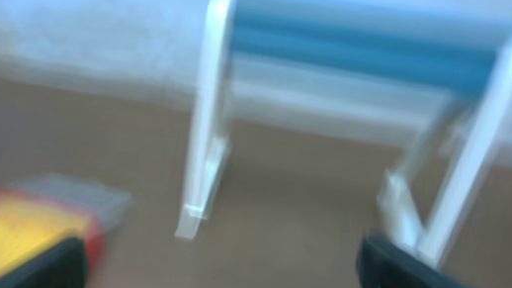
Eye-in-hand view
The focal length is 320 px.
Give me the fingertip distance to the tip box near [1, 235]. Use metres.
0.319
With respect to the gripper, is the stand near [372, 51] located on the left or on the right?
right
I need the approach-axis distance from the fingertips to the stand near [372, 51]. Use metres.
0.246
